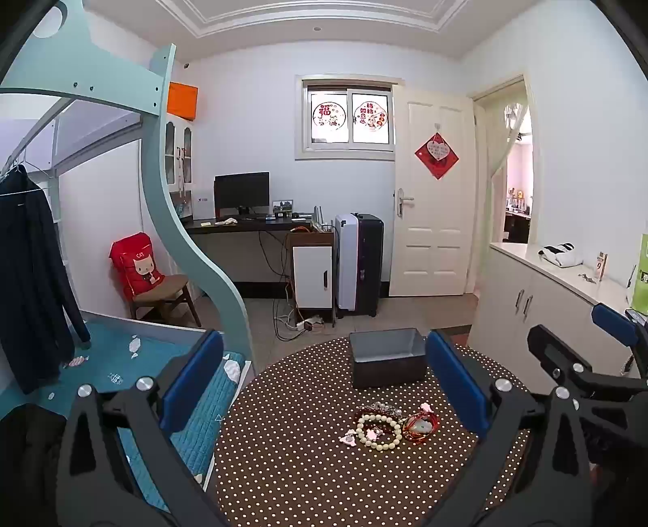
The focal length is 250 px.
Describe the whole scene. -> This is a bedroom with white walls, a bunk bed on the left, and a desk with a monitor against the far wall. A round table in front holds an open box and a small group of bracelets, with dark gripper arms on both sides. A white cabinet stands on the right, near an open doorway.
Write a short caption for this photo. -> Two dark grippers reach toward a dotted table with bracelets on it in a white-walled bedroom.
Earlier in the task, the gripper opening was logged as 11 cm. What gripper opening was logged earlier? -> The gripper opening was logged as 11 cm.
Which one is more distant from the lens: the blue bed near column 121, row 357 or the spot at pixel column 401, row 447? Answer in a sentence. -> Of the blue bed near column 121, row 357 and the spot at pixel column 401, row 447, the one sitting further away is the blue bed near column 121, row 357.
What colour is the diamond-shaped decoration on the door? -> Mostly red
